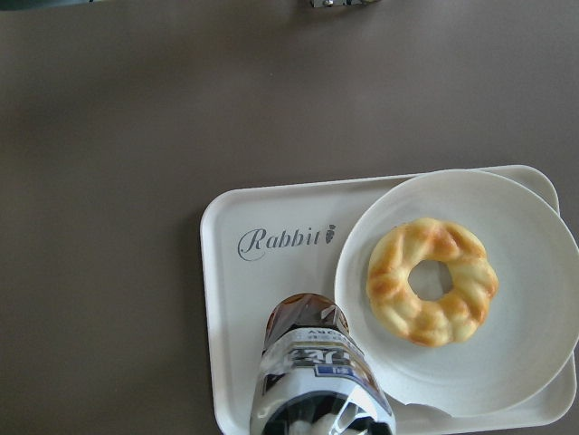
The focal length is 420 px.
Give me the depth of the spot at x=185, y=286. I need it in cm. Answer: 37.1
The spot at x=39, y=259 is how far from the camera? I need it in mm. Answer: 374
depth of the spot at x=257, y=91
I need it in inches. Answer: 14.8
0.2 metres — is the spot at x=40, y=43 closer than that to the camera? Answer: Nope
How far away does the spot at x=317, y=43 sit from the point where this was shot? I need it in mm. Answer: 376
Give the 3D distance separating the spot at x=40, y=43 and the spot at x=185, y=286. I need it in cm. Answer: 25.8
